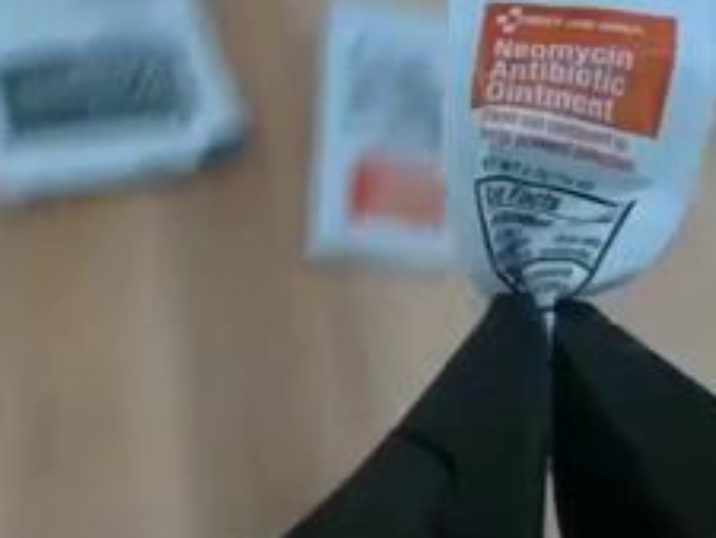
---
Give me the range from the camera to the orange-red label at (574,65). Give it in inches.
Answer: 4.2
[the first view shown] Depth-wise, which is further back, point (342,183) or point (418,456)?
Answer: point (342,183)
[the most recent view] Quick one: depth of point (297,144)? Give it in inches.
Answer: 8.5
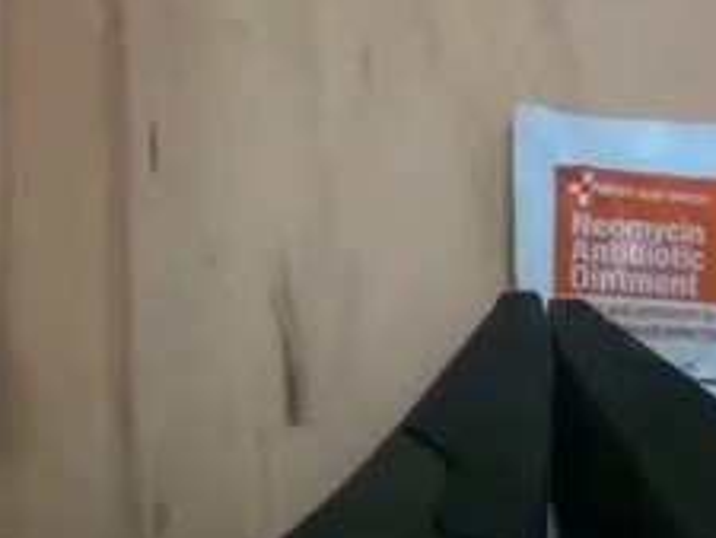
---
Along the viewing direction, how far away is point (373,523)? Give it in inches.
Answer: 2.5
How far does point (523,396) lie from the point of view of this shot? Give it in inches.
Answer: 3.1
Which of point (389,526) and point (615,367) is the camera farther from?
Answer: point (615,367)
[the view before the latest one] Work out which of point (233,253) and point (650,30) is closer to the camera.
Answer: point (650,30)
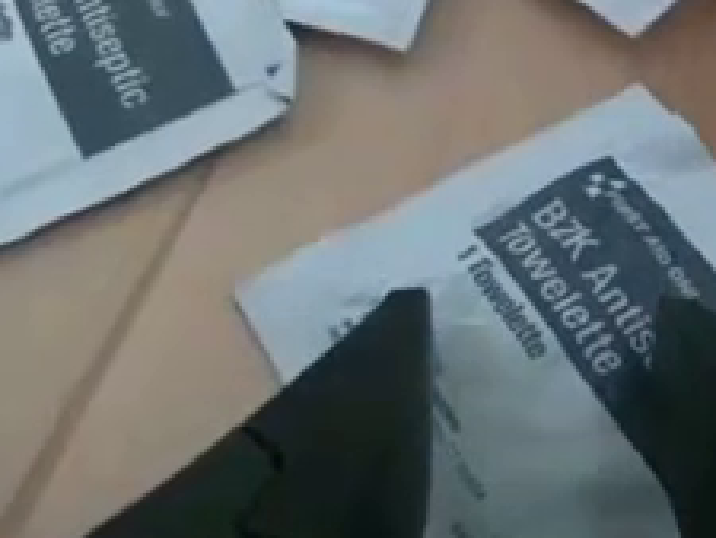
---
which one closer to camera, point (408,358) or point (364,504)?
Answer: point (364,504)
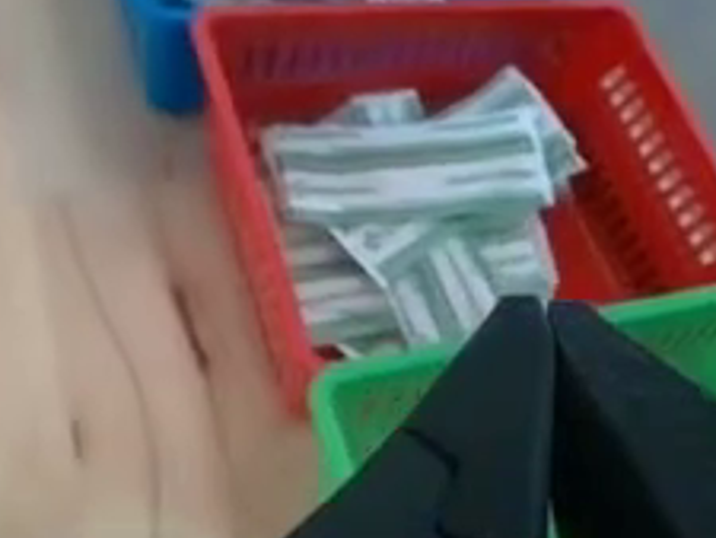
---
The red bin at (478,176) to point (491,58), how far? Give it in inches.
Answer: 1.8
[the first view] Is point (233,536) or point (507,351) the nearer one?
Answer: point (507,351)
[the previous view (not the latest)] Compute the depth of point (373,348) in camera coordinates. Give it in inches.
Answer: 3.7
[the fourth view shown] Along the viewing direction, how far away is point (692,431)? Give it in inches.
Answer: 2.9
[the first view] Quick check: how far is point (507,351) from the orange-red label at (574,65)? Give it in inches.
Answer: 1.3
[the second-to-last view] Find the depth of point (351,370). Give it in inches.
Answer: 3.5
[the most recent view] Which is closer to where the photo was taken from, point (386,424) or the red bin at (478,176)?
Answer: point (386,424)
